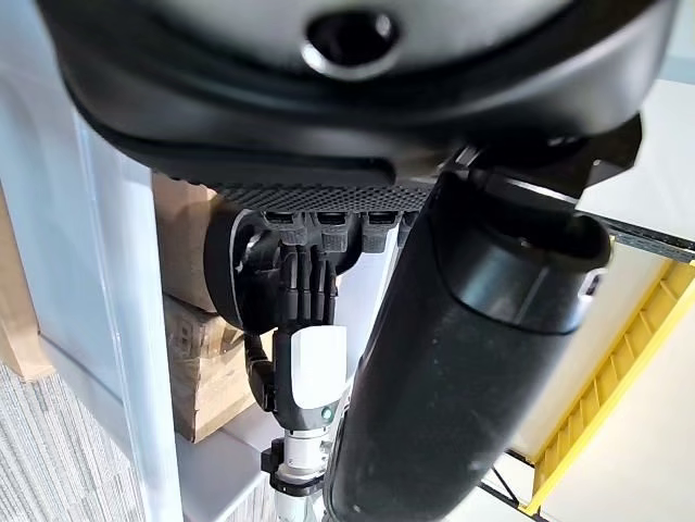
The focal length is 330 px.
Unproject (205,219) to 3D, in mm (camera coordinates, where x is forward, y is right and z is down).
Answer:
(313, -149, -52)

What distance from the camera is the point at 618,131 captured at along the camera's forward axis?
54mm

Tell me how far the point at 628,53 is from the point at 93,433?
3.024 ft

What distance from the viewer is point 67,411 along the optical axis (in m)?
0.60

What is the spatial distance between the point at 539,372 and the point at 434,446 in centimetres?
2.8

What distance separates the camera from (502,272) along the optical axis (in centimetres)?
5.5

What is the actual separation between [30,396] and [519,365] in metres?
0.77

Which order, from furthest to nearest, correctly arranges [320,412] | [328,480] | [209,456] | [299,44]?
[209,456] > [320,412] > [328,480] > [299,44]

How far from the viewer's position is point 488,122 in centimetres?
4.9

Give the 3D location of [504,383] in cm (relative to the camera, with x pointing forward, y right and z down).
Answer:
(6.4, 2.8, 2.1)

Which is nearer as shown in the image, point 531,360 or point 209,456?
point 531,360

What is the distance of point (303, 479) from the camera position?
270 mm

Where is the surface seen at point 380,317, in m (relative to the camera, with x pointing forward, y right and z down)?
(0.076, 0.004, 0.010)

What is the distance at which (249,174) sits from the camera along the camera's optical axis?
0.07m

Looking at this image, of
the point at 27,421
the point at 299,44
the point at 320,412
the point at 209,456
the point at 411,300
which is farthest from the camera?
the point at 27,421

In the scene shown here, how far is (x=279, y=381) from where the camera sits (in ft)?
0.88

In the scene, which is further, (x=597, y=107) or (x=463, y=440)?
(x=463, y=440)

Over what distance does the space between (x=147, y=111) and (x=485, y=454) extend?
9.2cm

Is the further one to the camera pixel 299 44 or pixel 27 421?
pixel 27 421

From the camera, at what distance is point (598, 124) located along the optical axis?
50mm

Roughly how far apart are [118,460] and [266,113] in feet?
3.26

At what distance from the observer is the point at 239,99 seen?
0.161 feet

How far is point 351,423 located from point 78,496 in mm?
958
